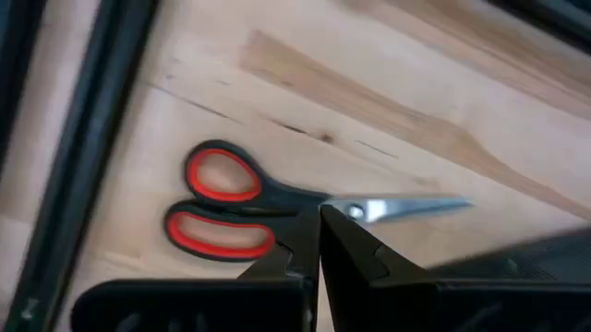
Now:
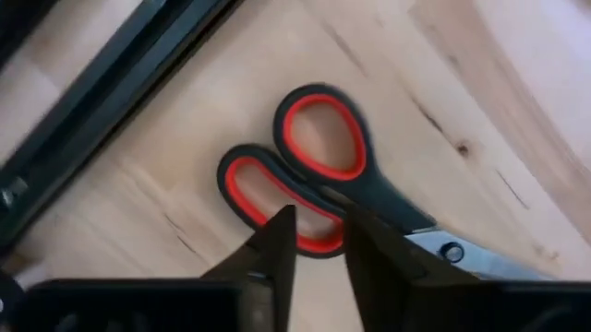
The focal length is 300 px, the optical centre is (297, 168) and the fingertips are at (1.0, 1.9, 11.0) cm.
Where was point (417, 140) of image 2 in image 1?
[290, 146]
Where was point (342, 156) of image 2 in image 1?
[244, 182]
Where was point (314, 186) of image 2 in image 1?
[234, 211]
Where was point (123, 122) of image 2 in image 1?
[84, 227]
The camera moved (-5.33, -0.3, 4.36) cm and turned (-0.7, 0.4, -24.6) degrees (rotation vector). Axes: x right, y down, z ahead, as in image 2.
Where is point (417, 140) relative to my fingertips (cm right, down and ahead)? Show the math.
Same point in image 1: (290, 146)
Lens distortion: small
Without the rotation = (290, 146) rotated by (0.7, -0.4, 24.6) degrees = (299, 141)
Disparity in x = 299 − 417 = -118 px
Pixels from centre = 299 − 297 = 2 px
Depth = (focal length × move right − pixels from centre × move ahead) / disparity = (300 × (-5.33) − 2 × 4.36) / (-118) = (-1599 − 8.72) / (-118) = -1607.72 / (-118) = 13.6 cm
Right of the camera = (x − centre x) × depth / focal length = (417 − 297) × 13.6 / 300 = 5.4 cm
Down from the camera = (y − centre y) × depth / focal length = (140 − 168) × 13.6 / 300 = -1.3 cm
Offset = (right, down, depth) − fingertips = (5.4, -1.3, 13.6) − (1.0, 1.9, 11.0) = (4.4, -3.2, 2.6) cm
If I closed now, would that point be between the fingertips? no
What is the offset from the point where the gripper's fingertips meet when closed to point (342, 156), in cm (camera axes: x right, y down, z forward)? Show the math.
Same point in image 1: (244, 182)
Lens distortion: small
Without the rotation = (244, 182) rotated by (0.7, -0.4, 24.6) degrees = (242, 155)
Disparity in x = 242 − 342 = -100 px
Pixels from centre = 242 − 297 = -55 px
Depth = (focal length × move right − pixels from centre × move ahead) / disparity = (300 × (-5.33) − (-55) × 4.36) / (-100) = (-1599 − (-239.8)) / (-100) = -1359.2 / (-100) = 13.6 cm
Right of the camera = (x − centre x) × depth / focal length = (342 − 297) × 13.6 / 300 = 2.0 cm
Down from the camera = (y − centre y) × depth / focal length = (156 − 168) × 13.6 / 300 = -0.5 cm
Offset = (right, down, depth) − fingertips = (2.0, -0.5, 13.6) − (1.0, 1.9, 11.0) = (1.0, -2.4, 2.6) cm
If I closed now, would that point be between the fingertips? no
